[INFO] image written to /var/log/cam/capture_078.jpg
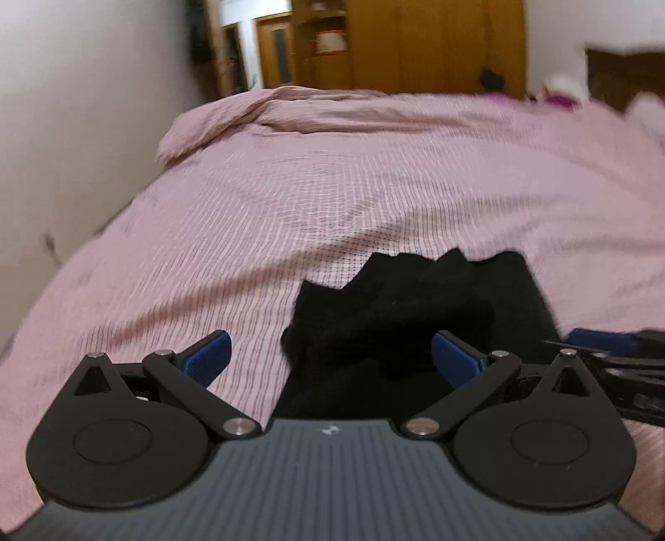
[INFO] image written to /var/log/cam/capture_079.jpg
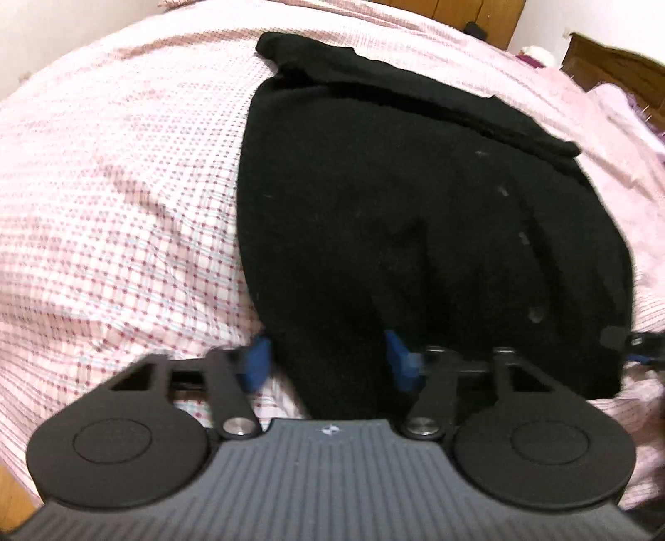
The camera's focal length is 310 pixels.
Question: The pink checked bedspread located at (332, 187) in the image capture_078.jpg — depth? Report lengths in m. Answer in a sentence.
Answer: I'd estimate 0.522 metres.

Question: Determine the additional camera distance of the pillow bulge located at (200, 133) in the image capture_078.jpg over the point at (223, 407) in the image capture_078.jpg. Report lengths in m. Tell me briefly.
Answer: 0.736 metres, approximately.

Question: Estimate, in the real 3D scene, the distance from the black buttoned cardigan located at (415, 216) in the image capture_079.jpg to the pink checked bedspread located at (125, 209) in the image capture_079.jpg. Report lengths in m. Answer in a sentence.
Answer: It's about 0.177 metres.

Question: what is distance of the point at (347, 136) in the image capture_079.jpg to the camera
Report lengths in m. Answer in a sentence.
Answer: It's 0.235 metres away.

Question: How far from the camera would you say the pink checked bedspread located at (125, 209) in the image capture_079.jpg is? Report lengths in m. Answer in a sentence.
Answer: The pink checked bedspread located at (125, 209) in the image capture_079.jpg sits about 0.155 metres away.

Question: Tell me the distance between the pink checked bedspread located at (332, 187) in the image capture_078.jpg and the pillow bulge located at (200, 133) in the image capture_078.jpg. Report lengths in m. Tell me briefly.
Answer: Roughly 0.551 metres in a straight line.

